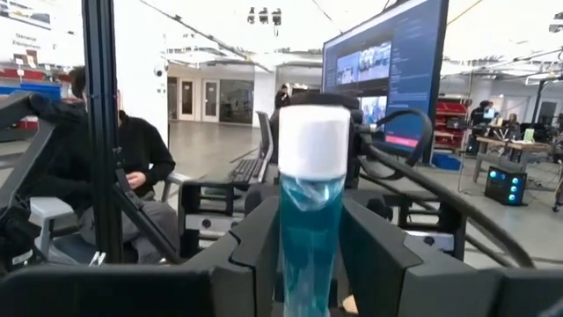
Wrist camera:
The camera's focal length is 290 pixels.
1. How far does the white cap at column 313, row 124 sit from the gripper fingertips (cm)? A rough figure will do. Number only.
4
